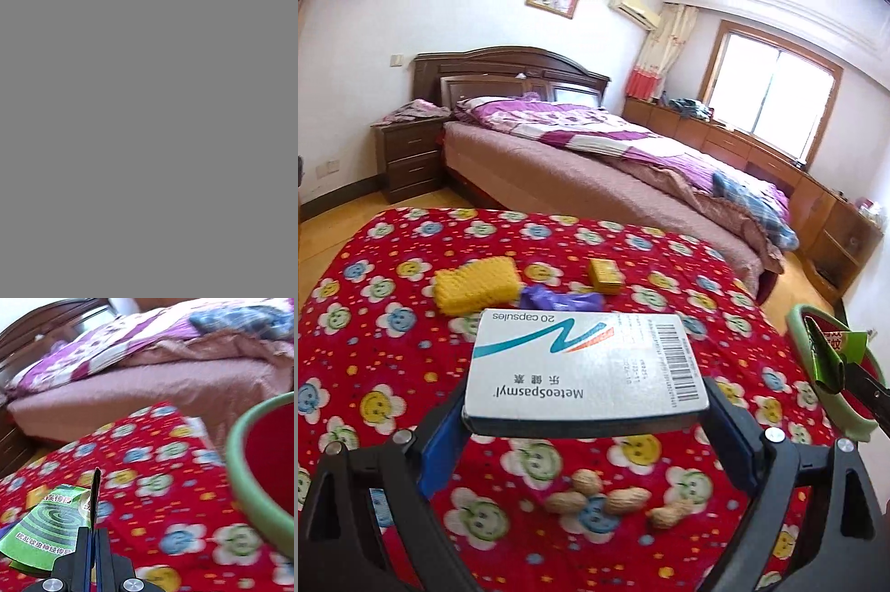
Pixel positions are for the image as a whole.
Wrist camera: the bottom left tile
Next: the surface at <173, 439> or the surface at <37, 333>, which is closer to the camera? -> surface at <173, 439>
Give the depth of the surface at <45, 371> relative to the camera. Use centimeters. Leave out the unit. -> 177.1
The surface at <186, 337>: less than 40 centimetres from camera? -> nope
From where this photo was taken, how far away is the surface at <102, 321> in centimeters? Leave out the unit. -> 277.3
